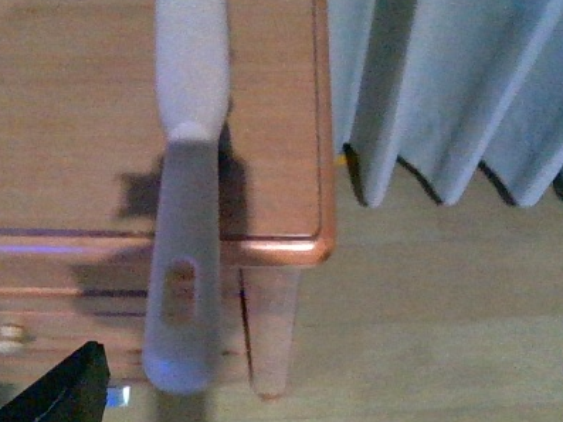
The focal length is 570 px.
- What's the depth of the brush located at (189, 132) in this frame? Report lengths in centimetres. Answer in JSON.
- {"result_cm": 26.4}
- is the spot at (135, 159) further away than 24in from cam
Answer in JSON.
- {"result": false}
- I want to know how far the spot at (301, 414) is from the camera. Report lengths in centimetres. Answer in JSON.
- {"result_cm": 76.3}
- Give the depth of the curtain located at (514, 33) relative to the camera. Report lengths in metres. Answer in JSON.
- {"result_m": 0.626}
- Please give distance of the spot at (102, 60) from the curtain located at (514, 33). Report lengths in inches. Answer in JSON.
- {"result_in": 18.0}
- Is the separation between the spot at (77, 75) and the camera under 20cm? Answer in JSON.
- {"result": false}
